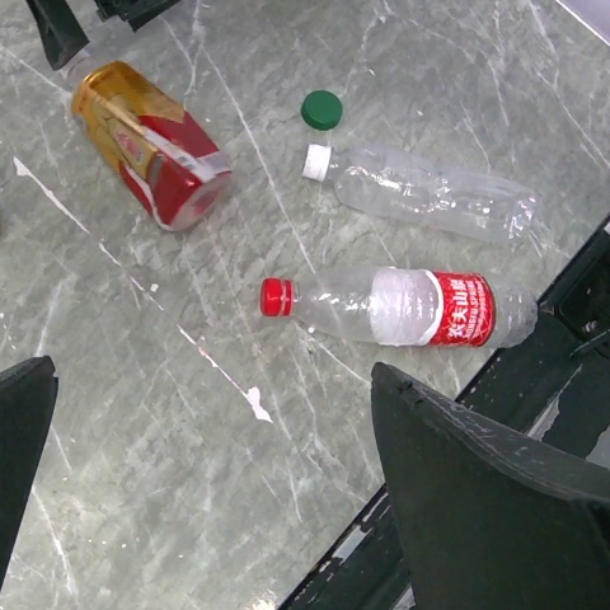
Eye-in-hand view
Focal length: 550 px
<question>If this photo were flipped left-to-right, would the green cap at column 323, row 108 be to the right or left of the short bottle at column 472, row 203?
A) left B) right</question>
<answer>B</answer>
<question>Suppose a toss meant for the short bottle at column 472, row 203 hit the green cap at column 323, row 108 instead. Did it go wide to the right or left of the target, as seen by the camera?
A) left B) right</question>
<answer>A</answer>
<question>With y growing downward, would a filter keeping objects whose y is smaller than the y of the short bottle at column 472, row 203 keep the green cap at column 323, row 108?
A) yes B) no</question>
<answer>A</answer>
